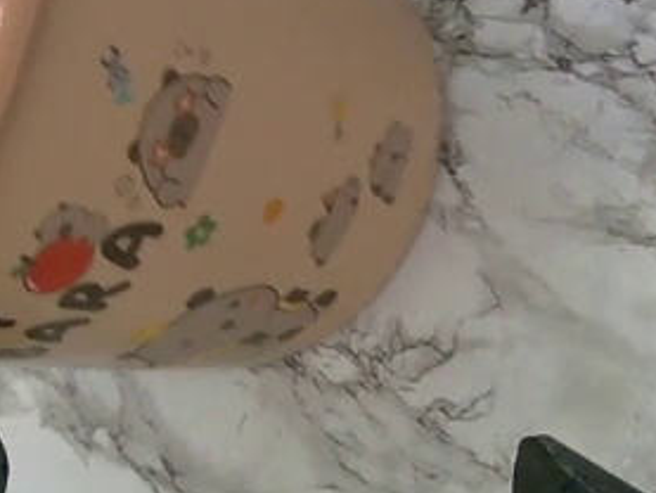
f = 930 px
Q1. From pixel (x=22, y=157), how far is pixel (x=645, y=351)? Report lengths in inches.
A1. around 9.1 in

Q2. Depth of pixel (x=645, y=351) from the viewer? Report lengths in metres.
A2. around 0.341 m

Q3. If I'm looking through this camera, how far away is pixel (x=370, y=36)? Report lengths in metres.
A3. around 0.326 m

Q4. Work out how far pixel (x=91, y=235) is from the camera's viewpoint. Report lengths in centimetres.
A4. around 24.8 cm

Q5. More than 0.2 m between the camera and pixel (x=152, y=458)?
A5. yes

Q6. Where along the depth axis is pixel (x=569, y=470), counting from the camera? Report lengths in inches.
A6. around 4.8 in

